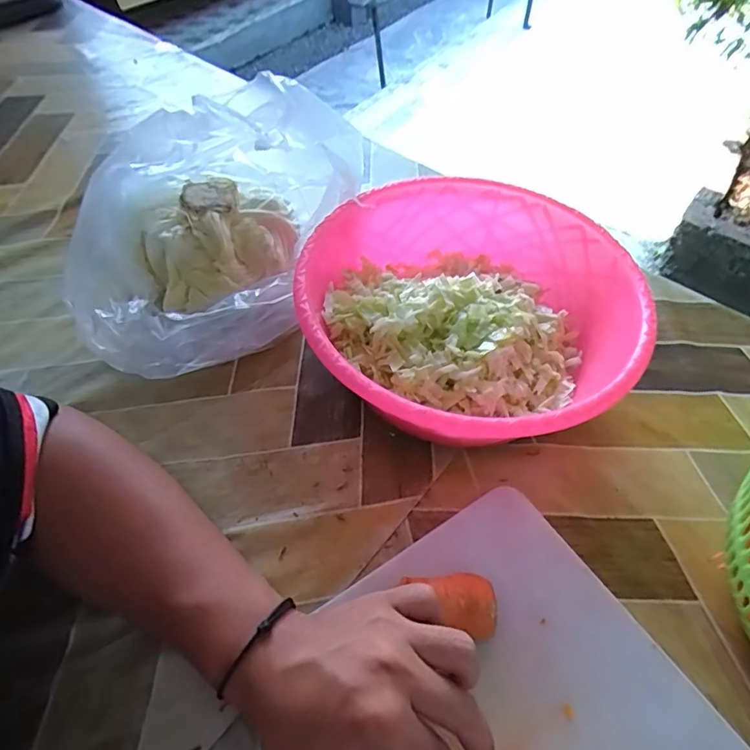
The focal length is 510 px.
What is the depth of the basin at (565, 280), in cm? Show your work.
Opposite edges: (295, 312), (655, 312)
Physical size ≈ 27.5 cm
Size in pixels = 655 - 295 = 360 px
Distance = focal length × physical size / size in pixels = 510 × 27.5 / 360 = 39.0 cm
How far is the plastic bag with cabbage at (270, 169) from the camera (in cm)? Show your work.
Opposite edges: (194, 95), (194, 371)
Physical size ≈ 21.7 cm
Size in pixels = 371 - 95 = 276 px
Distance = focal length × physical size / size in pixels = 510 × 21.7 / 276 = 40.1 cm
